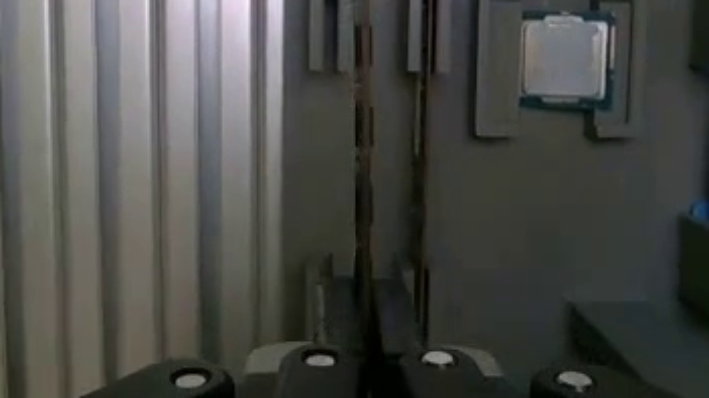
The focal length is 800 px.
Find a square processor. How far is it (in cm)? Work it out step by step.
Pixel: (568, 49)
Edge pixels: (567, 13), (567, 108)
Size in pixels = 108 − 13 = 95 px
Actual size ≈ 3.6 cm
Depth = focal length × actual size ÷ size in pixels = 800 × 3.6 ÷ 95 = 30.3 cm
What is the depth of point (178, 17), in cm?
31.5
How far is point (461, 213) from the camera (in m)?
0.316
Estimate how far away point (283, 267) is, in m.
0.318
